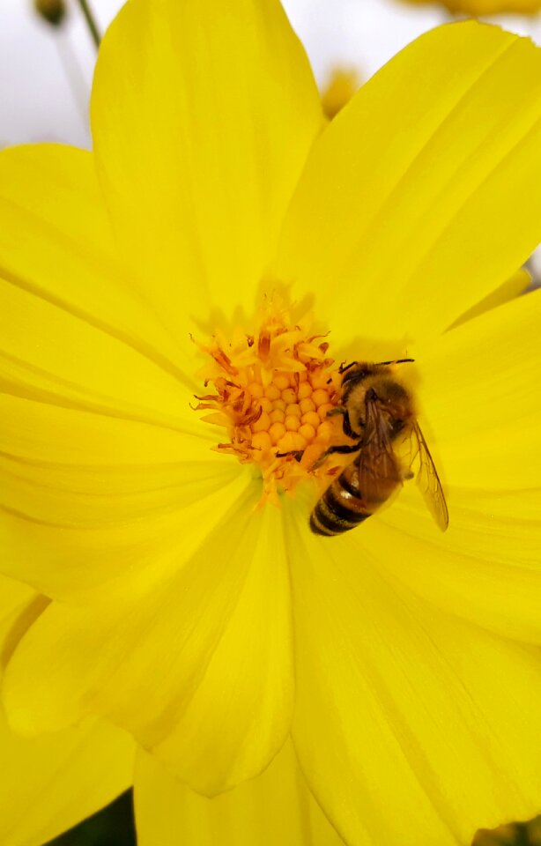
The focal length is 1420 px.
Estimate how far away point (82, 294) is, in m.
0.102
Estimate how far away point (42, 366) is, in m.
0.100
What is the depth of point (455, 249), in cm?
10.7
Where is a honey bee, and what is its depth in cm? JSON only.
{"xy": [375, 450], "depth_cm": 10.3}
